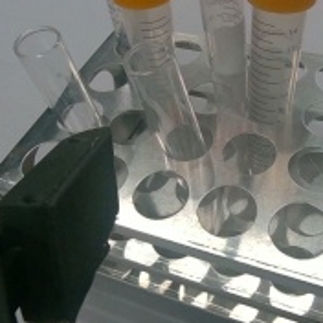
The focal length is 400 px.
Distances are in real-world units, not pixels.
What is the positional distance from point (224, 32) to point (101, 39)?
20.1 cm

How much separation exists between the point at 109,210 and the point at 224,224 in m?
0.041

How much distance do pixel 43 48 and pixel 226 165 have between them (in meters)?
0.072

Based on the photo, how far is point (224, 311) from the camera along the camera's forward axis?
168mm

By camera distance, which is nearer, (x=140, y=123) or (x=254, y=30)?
(x=254, y=30)

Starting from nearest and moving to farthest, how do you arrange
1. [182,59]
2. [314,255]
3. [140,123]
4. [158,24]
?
[314,255] < [158,24] < [140,123] < [182,59]

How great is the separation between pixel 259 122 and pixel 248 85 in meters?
0.014

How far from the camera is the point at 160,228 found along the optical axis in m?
0.126

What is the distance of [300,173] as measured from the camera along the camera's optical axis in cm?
12.9

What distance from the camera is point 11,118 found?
11.25 inches

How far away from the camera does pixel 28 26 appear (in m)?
0.357

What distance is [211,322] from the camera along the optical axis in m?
0.176

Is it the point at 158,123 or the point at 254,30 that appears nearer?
the point at 254,30

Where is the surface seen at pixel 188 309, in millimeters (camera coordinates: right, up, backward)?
(13, -67, -182)

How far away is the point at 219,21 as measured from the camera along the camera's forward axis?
14.2cm

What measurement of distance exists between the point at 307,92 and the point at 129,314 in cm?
12.5

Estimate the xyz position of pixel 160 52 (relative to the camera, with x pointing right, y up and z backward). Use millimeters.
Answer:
(0, 38, -141)

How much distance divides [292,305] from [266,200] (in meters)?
0.032

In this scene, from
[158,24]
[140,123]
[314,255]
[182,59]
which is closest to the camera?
[314,255]

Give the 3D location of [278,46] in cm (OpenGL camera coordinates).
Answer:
(3.6, 3.6, -12.0)

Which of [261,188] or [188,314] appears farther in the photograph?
[188,314]

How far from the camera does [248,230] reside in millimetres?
119

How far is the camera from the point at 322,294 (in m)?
0.106
